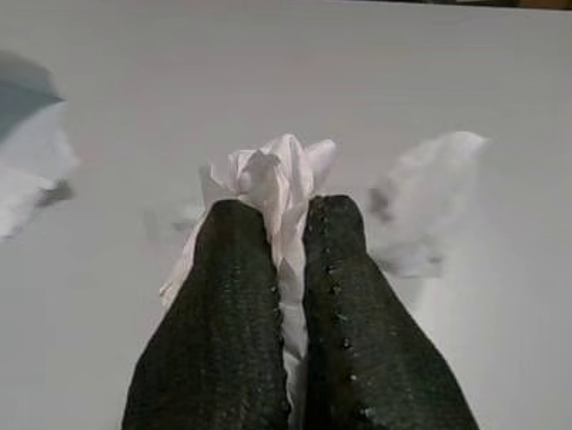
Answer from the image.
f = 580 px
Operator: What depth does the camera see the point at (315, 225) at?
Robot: Around 3.3 inches.
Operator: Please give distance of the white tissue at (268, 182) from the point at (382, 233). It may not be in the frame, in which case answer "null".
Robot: 8.0 inches or so.
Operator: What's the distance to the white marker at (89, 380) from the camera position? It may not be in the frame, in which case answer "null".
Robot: null
